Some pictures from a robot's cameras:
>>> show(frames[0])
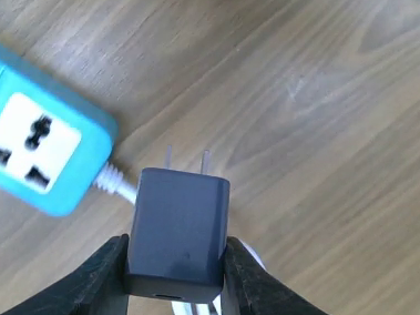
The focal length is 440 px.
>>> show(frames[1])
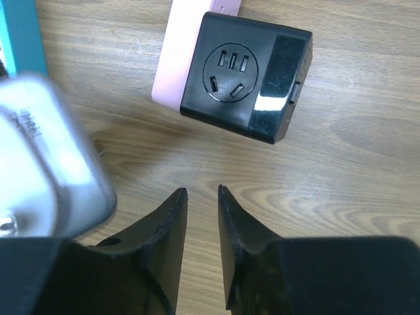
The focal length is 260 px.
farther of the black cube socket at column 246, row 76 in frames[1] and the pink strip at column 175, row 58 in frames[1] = The pink strip
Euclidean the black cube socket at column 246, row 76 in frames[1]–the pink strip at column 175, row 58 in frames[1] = 1.9 inches
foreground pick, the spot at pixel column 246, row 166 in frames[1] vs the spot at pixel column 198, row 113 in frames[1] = The spot at pixel column 198, row 113 in frames[1]
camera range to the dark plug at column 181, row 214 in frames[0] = 5.3 inches
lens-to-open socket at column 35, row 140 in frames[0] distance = 7.3 inches
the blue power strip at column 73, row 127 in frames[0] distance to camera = 7.4 inches
